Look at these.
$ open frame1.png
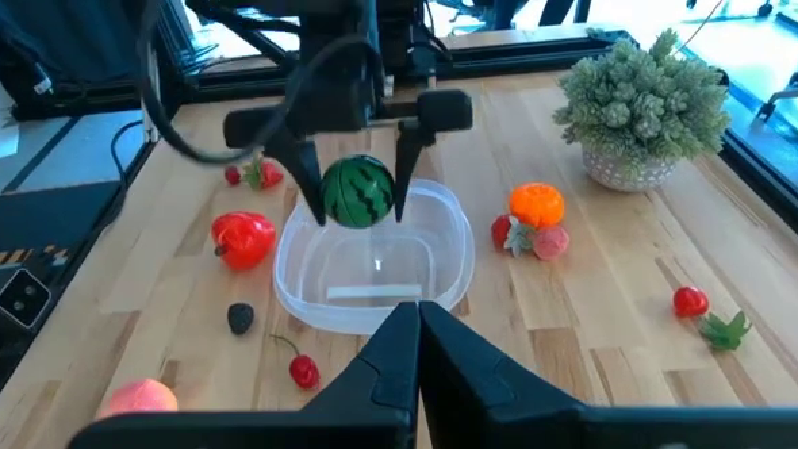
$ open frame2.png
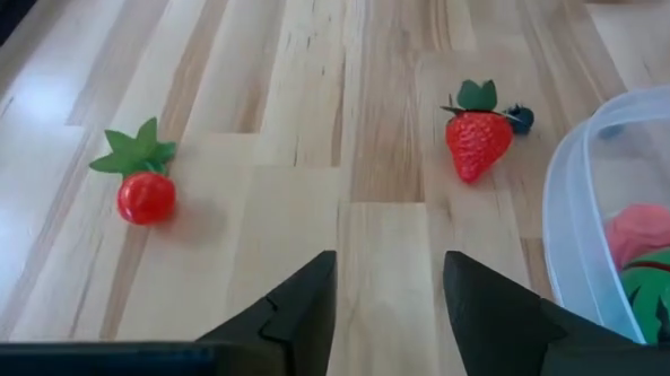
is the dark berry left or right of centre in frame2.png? right
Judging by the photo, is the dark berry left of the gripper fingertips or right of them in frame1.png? left
